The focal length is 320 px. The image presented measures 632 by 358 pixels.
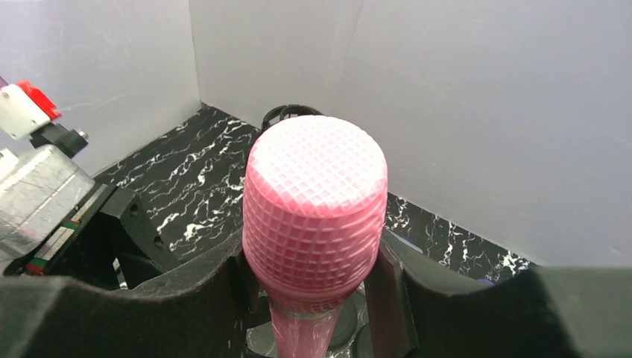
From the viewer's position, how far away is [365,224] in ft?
0.28

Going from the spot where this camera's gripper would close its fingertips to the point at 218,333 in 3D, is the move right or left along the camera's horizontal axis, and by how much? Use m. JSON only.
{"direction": "left", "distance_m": 0.022}

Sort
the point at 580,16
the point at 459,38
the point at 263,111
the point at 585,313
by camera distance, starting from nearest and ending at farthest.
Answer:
1. the point at 585,313
2. the point at 580,16
3. the point at 459,38
4. the point at 263,111

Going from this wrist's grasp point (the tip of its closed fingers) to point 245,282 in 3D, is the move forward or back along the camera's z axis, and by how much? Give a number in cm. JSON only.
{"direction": "back", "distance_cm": 4.3}

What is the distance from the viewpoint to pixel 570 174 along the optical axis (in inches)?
22.65

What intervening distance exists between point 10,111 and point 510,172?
70.5 cm

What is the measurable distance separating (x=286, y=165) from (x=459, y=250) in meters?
0.71

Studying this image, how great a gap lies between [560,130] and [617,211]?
0.616 ft

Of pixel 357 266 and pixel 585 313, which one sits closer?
pixel 585 313

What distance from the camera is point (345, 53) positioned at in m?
0.65

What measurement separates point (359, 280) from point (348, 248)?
0.069ft

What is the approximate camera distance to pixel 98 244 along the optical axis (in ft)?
0.61

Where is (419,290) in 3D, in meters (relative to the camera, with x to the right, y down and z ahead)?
(0.021, 0.022, 0.067)

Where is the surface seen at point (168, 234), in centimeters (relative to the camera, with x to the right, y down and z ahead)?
(-28.2, 10.0, 61.5)

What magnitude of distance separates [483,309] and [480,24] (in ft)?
1.95

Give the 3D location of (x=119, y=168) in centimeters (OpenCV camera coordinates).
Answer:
(-43.4, -2.9, 70.7)

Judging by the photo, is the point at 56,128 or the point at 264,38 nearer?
the point at 56,128

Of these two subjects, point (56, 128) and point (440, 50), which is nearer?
point (56, 128)

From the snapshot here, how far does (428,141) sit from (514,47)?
22.2cm

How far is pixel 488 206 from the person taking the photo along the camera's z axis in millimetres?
688

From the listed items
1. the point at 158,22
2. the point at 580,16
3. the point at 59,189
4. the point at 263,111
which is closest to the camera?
the point at 59,189

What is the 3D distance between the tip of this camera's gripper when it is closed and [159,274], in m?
0.12

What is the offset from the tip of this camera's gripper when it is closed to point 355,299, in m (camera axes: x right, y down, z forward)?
(0.071, 0.191, 0.431)

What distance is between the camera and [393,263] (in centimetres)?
8.9

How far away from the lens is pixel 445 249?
694mm

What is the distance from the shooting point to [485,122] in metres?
0.60

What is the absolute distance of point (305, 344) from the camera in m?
0.15
